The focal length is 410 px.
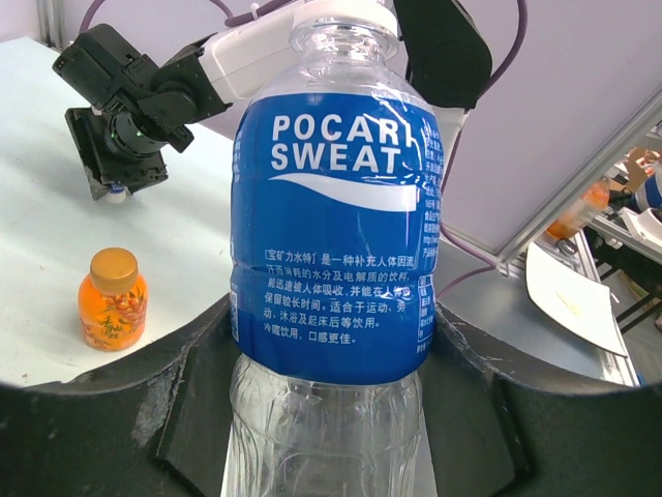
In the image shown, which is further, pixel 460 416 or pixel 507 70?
pixel 507 70

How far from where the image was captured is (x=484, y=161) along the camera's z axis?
747mm

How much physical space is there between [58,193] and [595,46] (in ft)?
2.593

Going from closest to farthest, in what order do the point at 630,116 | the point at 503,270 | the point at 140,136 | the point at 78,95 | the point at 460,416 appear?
1. the point at 460,416
2. the point at 140,136
3. the point at 630,116
4. the point at 78,95
5. the point at 503,270

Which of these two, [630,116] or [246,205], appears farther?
[630,116]

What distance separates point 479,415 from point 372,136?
0.210 feet

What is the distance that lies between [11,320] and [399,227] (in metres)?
0.486

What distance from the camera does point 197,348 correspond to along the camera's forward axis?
0.093 m

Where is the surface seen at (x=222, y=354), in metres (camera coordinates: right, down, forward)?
(-0.031, 0.029, 0.112)

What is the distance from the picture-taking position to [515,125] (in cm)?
69.1

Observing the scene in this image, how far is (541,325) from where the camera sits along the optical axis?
76.1 centimetres

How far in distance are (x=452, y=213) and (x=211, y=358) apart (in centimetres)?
79.3

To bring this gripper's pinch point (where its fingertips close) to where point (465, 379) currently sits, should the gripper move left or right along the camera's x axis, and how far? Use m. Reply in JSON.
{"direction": "right", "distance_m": 0.030}

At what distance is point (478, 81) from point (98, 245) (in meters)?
0.481

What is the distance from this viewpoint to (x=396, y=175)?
0.096 m

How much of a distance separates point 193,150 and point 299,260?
68.6cm

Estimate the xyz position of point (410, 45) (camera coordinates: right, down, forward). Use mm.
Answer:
(61, -166, 322)

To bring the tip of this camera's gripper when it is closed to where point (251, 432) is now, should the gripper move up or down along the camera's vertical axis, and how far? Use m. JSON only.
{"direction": "down", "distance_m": 0.032}

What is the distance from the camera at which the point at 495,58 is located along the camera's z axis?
0.628 metres

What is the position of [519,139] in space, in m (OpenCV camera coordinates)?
(0.324, -0.196, 0.702)

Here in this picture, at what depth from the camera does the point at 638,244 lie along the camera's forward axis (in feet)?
3.799

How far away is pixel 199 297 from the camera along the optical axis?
0.524m

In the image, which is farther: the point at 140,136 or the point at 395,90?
the point at 140,136

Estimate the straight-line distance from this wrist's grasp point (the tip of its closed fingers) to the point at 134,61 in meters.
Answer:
0.386

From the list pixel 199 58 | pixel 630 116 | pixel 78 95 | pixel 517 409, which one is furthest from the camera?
pixel 78 95

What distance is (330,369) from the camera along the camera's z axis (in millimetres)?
98

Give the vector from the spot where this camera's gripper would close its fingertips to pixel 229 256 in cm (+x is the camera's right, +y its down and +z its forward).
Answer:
(-15.2, -1.1, 44.0)
